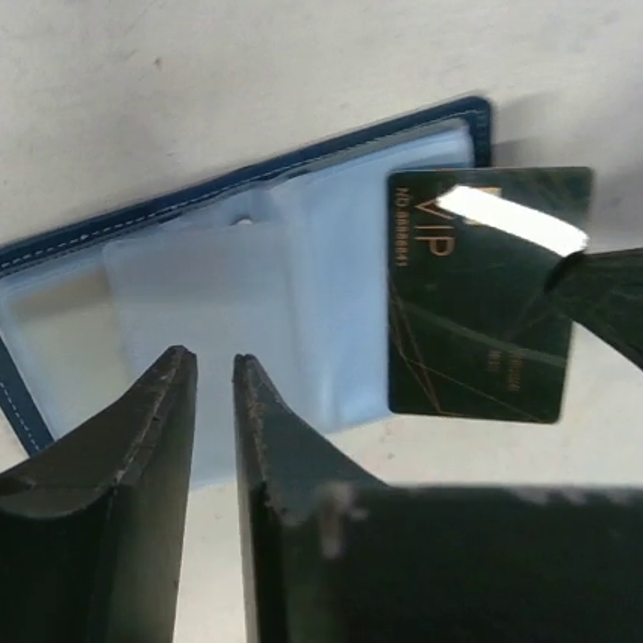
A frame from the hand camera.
Input: Hey, are your fingertips off to the right of the black card? Return JSON.
Output: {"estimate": false}
Input: Does the gripper's current heading miss the navy-blue bifold card holder at pixel [230, 268] by a distance exceeding 2.5 centimeters? Return JSON.
Output: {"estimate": false}
Input: Would 2 centimeters of travel straight ahead put the fingertips further forward than the navy-blue bifold card holder at pixel [230, 268]? Return JSON.
Output: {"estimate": false}
